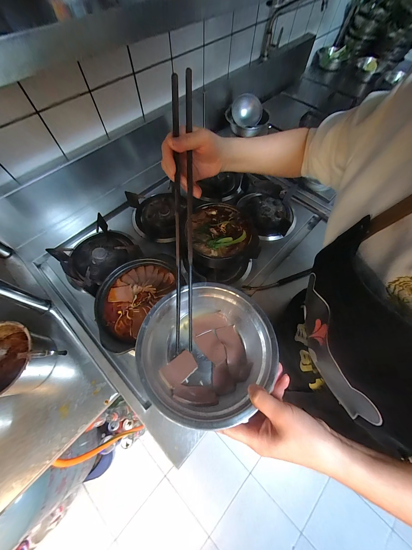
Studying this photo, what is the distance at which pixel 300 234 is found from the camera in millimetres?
690

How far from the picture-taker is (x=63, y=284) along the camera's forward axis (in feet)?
1.904

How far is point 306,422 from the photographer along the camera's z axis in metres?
0.210

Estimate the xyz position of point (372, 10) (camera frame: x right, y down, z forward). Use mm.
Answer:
(913, -1443, 1090)

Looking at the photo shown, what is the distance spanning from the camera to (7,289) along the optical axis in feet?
1.485

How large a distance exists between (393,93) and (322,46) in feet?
5.195

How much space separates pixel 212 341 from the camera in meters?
0.333

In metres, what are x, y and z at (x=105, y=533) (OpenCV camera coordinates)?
(-0.440, 1.135, 0.877)

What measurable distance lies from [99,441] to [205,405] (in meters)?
1.047

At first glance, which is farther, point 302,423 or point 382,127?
point 382,127

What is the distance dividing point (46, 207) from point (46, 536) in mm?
1365

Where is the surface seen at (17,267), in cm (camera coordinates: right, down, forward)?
(-58.4, -2.3, 61.8)

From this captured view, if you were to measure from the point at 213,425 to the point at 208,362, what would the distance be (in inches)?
3.86

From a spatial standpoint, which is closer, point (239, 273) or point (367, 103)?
point (367, 103)

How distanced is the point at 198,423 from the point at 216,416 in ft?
0.081

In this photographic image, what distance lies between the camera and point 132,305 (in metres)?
0.439

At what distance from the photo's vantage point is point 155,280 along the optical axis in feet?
1.497

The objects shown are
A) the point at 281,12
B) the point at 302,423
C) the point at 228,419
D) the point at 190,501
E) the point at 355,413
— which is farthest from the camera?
the point at 190,501

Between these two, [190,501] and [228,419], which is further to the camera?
[190,501]

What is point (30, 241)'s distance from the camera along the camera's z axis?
64.6cm

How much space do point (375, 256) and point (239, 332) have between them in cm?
21.2

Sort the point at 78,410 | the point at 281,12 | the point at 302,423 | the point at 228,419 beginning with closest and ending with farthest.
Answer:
the point at 302,423
the point at 228,419
the point at 78,410
the point at 281,12

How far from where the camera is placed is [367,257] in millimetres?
237
